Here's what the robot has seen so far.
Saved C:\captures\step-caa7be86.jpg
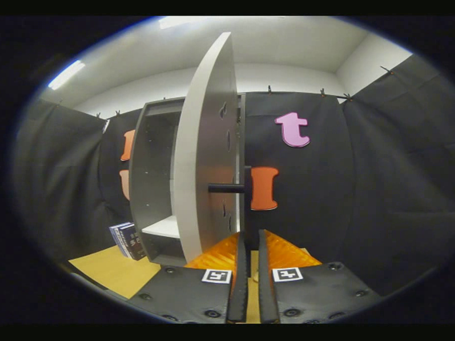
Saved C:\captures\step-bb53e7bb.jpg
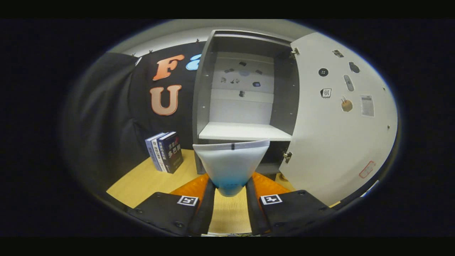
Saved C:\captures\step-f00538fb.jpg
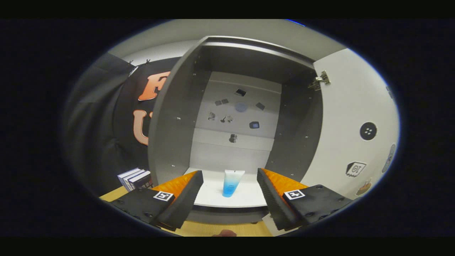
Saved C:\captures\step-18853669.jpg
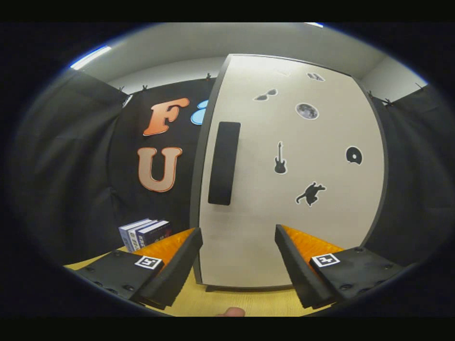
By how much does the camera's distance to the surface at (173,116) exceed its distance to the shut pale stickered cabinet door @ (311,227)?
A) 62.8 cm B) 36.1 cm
A) 62.8 cm
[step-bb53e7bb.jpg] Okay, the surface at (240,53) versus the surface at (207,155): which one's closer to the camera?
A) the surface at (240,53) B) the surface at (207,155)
B) the surface at (207,155)
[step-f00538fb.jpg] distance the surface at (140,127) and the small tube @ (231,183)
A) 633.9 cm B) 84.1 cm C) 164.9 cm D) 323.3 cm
B) 84.1 cm
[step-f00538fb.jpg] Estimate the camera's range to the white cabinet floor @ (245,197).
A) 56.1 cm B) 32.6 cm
B) 32.6 cm
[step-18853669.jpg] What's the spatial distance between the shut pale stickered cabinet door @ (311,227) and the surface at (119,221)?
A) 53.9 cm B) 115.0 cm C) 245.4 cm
B) 115.0 cm
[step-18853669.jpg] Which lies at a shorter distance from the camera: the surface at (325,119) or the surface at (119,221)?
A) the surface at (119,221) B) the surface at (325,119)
B) the surface at (325,119)
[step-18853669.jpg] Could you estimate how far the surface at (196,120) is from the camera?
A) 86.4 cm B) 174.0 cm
A) 86.4 cm
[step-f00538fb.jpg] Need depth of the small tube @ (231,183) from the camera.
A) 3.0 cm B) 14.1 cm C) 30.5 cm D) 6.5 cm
C) 30.5 cm
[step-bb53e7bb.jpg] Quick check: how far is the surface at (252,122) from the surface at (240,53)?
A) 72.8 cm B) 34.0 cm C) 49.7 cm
C) 49.7 cm
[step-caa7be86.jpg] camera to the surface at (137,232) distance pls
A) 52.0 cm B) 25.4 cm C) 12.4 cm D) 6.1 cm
A) 52.0 cm
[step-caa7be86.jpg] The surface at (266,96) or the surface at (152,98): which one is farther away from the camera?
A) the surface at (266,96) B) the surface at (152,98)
B) the surface at (152,98)
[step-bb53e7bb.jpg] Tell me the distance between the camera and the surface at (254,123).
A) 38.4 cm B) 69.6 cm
B) 69.6 cm
